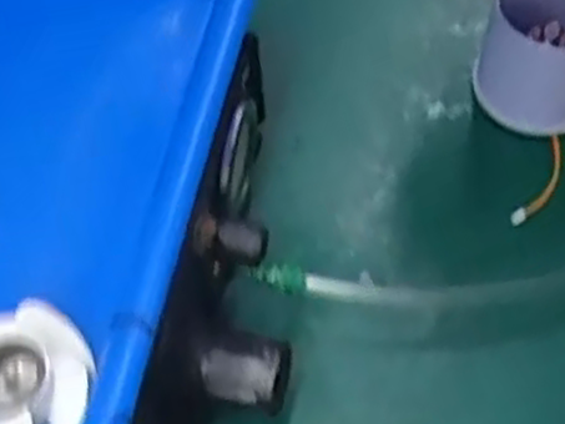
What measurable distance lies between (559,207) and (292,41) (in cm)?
13.8

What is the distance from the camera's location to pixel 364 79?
41.2 centimetres

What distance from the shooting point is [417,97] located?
1.338ft

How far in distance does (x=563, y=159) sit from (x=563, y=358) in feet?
0.286

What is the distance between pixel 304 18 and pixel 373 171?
0.281ft

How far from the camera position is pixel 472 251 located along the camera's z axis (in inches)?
14.11

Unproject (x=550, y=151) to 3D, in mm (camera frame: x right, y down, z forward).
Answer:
(113, -26, 386)

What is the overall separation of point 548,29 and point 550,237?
3.42 inches

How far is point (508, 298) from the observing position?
34.2 centimetres

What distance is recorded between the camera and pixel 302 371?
0.344 meters

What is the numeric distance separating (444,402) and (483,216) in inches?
3.04

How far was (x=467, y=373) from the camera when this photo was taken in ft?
1.129

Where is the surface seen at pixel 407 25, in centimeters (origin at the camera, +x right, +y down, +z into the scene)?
(5.9, -8.8, 43.0)

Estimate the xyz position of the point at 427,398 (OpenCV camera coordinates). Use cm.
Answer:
(5.3, 6.8, 34.1)

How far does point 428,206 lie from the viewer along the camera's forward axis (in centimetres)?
37.8

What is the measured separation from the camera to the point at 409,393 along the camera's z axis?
1.119ft

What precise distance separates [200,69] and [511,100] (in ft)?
0.441

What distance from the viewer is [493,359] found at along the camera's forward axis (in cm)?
34.6
